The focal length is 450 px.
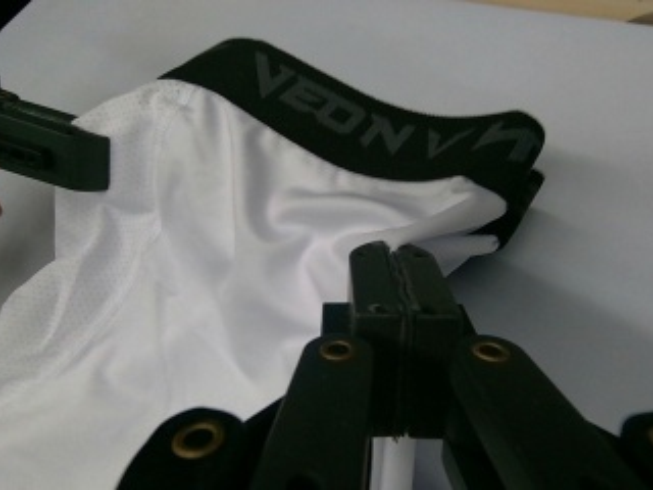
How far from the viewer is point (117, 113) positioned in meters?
0.170

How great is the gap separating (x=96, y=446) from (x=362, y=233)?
14.5cm

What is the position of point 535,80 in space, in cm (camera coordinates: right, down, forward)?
(8.9, -7.0, 18.4)

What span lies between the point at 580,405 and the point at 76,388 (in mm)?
200

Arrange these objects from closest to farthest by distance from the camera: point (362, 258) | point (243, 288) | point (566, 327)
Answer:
point (362, 258), point (566, 327), point (243, 288)

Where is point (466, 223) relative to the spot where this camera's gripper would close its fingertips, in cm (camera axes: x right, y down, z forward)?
(2.7, -1.3, 1.2)

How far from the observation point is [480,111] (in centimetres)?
18.6

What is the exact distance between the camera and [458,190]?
12.3cm

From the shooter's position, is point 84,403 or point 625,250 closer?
point 625,250

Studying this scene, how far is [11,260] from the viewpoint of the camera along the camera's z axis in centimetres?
25.9

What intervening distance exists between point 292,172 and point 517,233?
3.27 inches

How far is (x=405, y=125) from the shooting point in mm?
160

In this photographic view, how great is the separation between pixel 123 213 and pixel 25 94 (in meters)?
0.267

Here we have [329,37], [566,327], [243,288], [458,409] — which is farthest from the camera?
[329,37]

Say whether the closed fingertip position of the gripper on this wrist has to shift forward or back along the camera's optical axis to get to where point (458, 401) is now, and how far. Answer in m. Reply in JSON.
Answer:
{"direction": "back", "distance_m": 0.044}

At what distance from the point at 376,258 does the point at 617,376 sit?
0.083 m

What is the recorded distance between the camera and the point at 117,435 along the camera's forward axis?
0.185 metres

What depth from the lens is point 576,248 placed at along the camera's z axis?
0.144 metres

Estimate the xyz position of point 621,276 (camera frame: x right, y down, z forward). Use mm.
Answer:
(92, 10, 135)

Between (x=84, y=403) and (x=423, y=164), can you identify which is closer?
(x=423, y=164)

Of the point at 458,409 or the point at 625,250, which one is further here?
the point at 625,250

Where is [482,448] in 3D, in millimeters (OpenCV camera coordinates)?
(22, 29, 62)

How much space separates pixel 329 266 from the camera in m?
0.141

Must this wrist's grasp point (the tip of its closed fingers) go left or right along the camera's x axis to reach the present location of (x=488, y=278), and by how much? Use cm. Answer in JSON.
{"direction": "right", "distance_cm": 4.3}

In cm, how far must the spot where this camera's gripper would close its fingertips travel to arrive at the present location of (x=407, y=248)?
1.0

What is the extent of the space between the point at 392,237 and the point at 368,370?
0.059 m

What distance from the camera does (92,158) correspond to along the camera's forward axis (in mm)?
171
